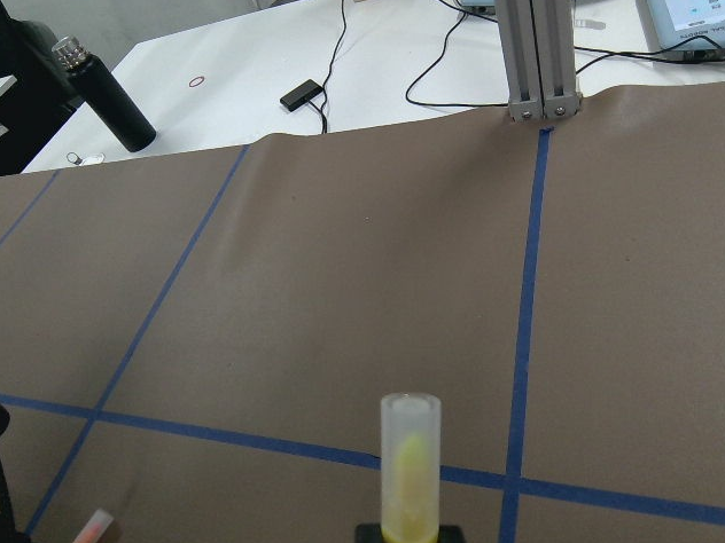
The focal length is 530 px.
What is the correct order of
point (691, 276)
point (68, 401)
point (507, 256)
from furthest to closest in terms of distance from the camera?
point (68, 401), point (507, 256), point (691, 276)

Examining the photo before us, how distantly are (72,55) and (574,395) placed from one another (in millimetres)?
1010

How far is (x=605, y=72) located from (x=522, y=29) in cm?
31.4

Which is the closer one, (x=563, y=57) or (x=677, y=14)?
(x=563, y=57)

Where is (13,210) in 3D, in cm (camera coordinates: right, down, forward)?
(-58.2, -10.2, 88.0)

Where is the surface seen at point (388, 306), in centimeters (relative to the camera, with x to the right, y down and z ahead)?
(2.3, 3.1, 47.4)

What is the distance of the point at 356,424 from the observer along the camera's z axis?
0.414m

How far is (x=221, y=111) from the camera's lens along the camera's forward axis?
3.507 ft

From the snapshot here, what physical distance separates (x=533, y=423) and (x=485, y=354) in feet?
0.214

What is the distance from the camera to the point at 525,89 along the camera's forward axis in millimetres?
529

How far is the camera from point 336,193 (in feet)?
1.970

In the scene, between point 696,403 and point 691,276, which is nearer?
point 696,403

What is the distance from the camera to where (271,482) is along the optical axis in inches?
16.15

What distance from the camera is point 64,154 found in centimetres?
119.6

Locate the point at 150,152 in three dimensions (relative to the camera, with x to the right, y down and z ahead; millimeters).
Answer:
(-427, -240, 1067)

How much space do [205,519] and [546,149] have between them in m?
0.450

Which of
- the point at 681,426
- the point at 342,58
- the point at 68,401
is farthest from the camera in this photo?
the point at 342,58

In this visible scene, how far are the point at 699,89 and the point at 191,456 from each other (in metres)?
0.573

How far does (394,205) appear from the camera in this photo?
553 millimetres

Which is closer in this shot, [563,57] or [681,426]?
[681,426]

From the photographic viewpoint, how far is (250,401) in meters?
0.465

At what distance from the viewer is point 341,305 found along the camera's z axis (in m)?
0.495

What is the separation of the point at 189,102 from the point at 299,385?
2.945 ft
